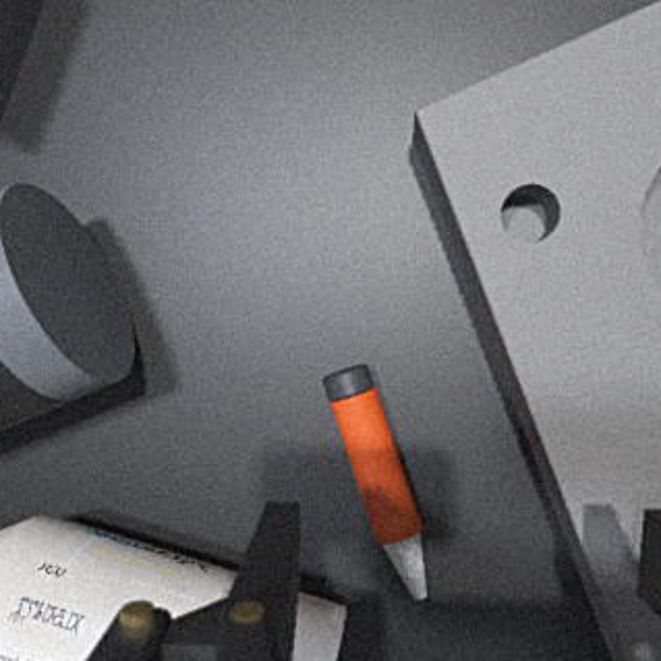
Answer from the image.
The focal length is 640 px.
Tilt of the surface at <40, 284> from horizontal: 90°
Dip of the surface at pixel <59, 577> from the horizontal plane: 60°
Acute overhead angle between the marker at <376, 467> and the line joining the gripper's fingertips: 70°
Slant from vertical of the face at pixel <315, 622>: 9°
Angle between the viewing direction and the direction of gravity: 6°
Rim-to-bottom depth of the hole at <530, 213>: 2 centimeters
